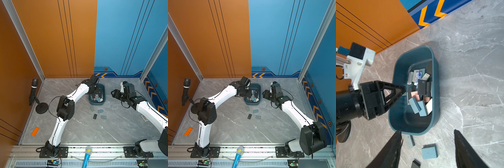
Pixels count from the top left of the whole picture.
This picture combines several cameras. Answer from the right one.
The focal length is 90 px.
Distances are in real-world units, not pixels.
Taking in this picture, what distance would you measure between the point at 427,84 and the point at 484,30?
8.97 inches

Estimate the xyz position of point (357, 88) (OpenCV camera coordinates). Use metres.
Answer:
(-0.128, 0.008, 0.205)

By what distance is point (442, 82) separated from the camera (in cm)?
30.3

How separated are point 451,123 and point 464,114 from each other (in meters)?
0.044

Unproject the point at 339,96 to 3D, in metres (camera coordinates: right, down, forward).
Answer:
(-0.142, 0.021, 0.180)

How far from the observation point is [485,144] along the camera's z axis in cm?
20.5

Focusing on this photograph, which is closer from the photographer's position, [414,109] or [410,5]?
[414,109]

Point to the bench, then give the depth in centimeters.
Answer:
(499, 87), 21.2 centimeters

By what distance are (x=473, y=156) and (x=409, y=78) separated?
0.322 meters

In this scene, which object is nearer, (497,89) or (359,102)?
(359,102)

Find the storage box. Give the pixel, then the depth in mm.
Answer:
(412, 128), 285 mm

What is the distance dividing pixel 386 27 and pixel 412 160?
20.57 inches

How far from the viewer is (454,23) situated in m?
0.331

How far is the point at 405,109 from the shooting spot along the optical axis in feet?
1.164

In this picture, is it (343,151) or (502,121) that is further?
(343,151)

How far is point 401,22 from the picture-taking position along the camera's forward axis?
1.434ft

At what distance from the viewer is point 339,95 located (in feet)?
0.598

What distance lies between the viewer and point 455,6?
1.177ft

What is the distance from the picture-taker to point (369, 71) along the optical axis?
0.595 meters
